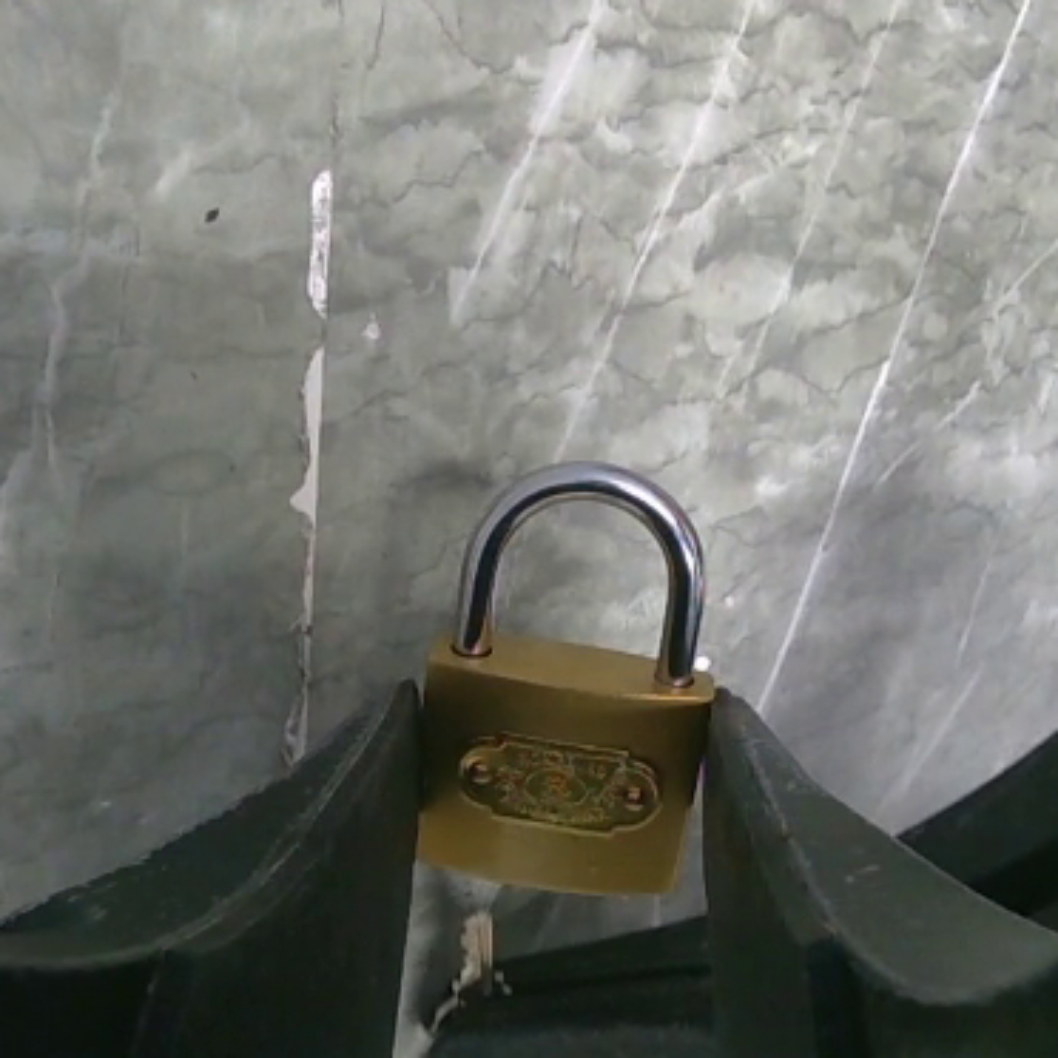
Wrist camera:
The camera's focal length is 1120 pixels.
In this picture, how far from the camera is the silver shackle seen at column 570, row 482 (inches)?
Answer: Around 5.2 inches.
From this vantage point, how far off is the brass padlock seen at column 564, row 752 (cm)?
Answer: Its depth is about 14.1 centimeters.
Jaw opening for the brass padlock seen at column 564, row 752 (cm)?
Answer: Something like 3.6 centimeters.
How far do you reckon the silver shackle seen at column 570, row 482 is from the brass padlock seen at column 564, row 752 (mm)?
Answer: I'd say 35 millimeters.
